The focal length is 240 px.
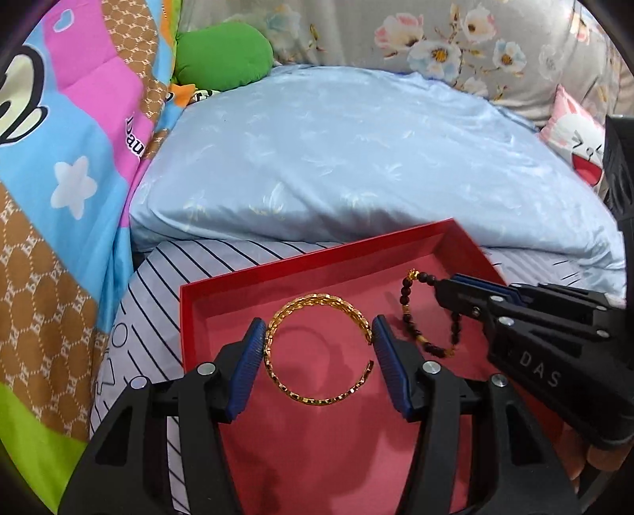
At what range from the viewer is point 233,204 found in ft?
0.74

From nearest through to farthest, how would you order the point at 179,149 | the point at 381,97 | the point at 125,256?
1. the point at 125,256
2. the point at 179,149
3. the point at 381,97

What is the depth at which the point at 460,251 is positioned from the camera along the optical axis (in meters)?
0.20

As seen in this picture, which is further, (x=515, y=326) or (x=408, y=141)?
(x=408, y=141)

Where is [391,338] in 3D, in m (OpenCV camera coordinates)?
(0.031, 0.034, 0.094)

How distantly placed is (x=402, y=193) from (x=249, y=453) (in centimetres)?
27.3

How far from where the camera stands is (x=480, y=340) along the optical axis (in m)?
0.17

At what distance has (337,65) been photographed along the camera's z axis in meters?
0.69

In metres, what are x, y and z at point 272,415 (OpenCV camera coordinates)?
(-0.031, 0.109, 0.140)

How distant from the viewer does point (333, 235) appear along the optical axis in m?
0.24

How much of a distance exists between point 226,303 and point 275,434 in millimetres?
106

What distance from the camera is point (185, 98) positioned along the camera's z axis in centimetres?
42.7

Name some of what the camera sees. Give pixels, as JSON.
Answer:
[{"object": "open gold chain-link bangle", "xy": [317, 352]}]

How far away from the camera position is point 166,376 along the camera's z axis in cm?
15.1

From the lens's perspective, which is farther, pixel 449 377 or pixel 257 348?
pixel 257 348

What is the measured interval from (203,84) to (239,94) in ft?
0.45

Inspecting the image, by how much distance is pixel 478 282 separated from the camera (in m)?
0.13

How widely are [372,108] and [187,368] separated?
0.52 metres
